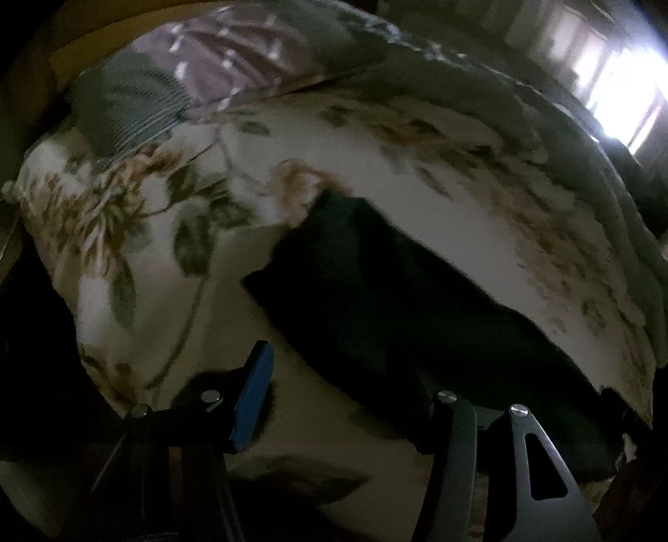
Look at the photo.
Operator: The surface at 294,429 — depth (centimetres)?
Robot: 15.5cm
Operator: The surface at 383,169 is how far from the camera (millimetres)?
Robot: 330mm
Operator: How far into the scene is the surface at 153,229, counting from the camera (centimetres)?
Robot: 19.0cm
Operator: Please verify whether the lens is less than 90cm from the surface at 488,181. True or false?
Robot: true
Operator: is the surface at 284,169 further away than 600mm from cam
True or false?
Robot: false
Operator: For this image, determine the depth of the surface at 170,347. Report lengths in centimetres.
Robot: 15.8cm
